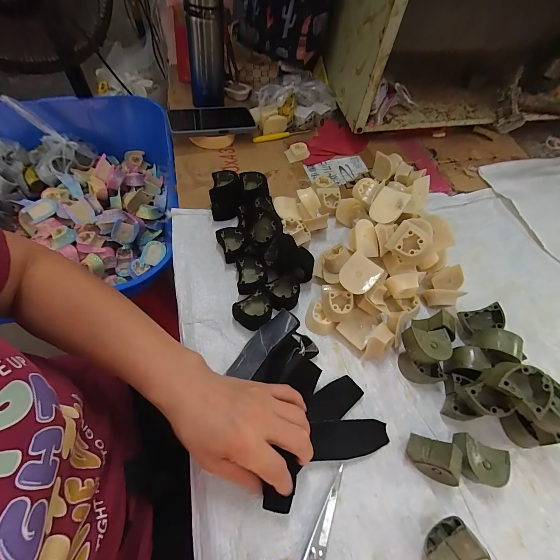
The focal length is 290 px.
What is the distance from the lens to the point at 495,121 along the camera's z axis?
0.595 meters

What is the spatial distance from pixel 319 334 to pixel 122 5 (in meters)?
1.919

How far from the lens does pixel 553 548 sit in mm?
286

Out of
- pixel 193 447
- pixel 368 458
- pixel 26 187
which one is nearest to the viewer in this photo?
pixel 193 447

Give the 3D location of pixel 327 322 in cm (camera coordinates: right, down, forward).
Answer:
(6.1, 5.6, 37.6)

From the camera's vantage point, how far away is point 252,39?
1.885 feet

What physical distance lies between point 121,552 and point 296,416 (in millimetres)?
219

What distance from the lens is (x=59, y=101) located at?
72.5 cm

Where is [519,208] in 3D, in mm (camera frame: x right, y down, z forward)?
(429, -128, 527)

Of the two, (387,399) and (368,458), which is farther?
(387,399)

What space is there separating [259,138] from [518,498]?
65.1 cm

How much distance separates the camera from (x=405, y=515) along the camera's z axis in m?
0.290

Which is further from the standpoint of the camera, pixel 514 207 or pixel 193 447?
pixel 514 207

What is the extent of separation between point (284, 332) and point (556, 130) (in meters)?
0.816

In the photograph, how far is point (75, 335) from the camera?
24.4cm

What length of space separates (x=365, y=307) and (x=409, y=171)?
0.282 metres

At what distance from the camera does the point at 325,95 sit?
590mm

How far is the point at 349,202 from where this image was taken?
46.5cm

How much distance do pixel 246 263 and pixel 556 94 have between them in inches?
31.66

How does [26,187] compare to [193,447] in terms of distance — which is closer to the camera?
[193,447]

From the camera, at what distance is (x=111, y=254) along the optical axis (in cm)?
54.8

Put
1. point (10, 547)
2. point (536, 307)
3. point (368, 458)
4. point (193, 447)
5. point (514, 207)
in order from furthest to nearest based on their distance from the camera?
1. point (514, 207)
2. point (536, 307)
3. point (368, 458)
4. point (193, 447)
5. point (10, 547)

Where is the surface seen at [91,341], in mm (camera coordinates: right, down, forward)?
(-167, 54, 247)
